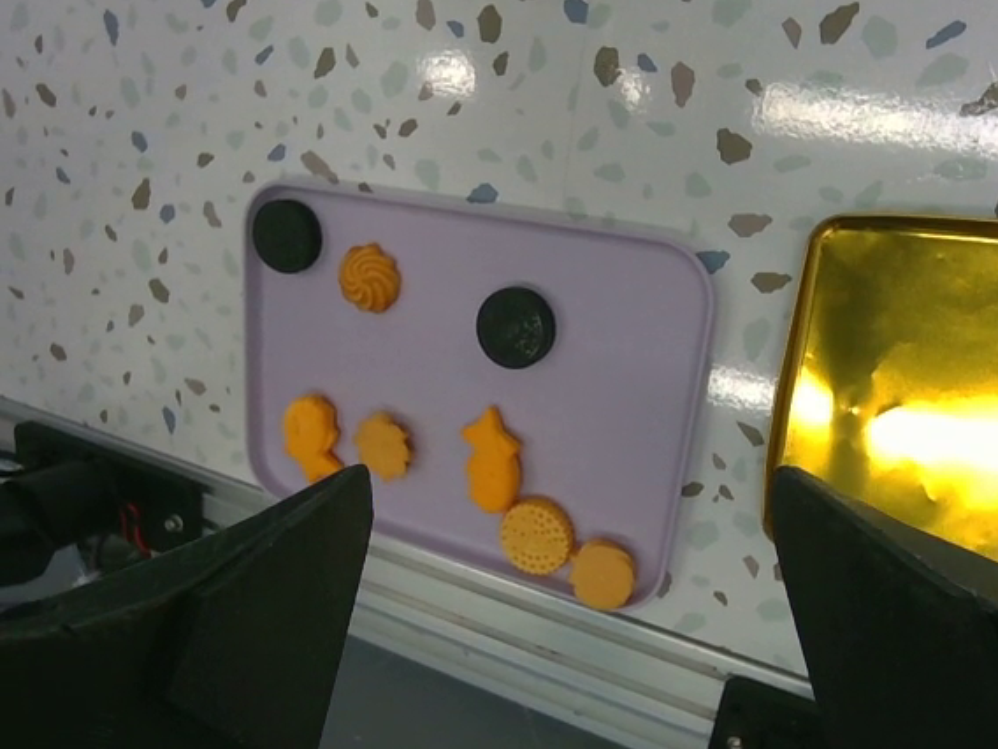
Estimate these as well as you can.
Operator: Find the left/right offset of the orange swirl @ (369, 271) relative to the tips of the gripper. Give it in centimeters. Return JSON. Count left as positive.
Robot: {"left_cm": 12.3}
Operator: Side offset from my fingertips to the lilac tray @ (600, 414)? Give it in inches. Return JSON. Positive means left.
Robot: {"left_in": -0.6}
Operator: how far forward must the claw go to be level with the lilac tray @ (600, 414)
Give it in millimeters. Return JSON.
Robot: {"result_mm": 165}
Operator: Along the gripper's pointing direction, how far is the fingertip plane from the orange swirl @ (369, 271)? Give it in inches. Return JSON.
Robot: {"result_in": 9.5}
